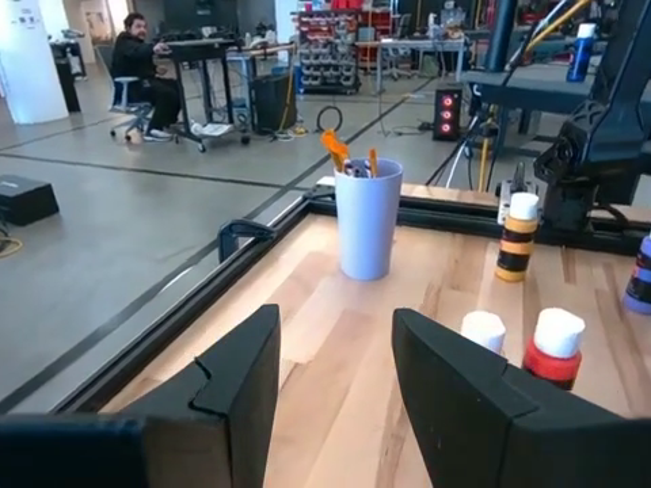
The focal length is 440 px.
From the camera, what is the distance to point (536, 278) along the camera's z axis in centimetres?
52.6

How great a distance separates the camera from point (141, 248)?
7.872ft

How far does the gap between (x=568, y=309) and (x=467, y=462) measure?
46.2 centimetres

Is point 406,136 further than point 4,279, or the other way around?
point 406,136

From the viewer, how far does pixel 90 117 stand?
530.9 centimetres

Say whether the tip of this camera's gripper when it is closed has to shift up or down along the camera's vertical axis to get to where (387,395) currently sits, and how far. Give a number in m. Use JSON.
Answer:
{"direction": "down", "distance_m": 0.106}

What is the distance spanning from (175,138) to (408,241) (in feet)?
14.293

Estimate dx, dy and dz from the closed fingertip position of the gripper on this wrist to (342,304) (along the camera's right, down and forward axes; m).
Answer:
(0.015, 0.046, 0.375)

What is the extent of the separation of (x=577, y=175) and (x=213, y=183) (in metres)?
3.018

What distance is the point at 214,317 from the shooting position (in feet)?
1.521

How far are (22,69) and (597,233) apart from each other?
19.153 ft

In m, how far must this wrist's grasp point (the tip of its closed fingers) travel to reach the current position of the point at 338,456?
0.245

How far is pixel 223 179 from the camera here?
3.393 meters

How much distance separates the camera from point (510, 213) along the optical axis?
0.498 meters

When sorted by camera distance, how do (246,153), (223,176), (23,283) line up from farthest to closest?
(246,153) > (223,176) > (23,283)

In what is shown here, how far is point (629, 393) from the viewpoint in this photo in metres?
0.368

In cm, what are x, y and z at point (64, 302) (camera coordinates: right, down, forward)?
(-120.4, 27.2, 193.7)

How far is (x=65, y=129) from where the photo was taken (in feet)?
15.938

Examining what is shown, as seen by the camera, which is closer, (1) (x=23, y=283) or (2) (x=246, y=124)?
(1) (x=23, y=283)

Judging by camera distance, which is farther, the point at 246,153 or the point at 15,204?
the point at 246,153

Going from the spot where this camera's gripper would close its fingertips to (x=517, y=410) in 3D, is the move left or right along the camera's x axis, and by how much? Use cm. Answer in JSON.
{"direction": "right", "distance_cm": 2.3}

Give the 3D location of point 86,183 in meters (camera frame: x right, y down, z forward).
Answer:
(-1.911, -0.482, 3.376)

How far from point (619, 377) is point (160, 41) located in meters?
4.153

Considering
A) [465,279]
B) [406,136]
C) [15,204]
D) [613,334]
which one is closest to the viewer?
[613,334]

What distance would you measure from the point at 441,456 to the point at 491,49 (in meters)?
1.160

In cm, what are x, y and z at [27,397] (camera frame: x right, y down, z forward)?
(-103.3, 53.4, 144.0)

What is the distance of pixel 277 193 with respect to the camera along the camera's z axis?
3.108 m
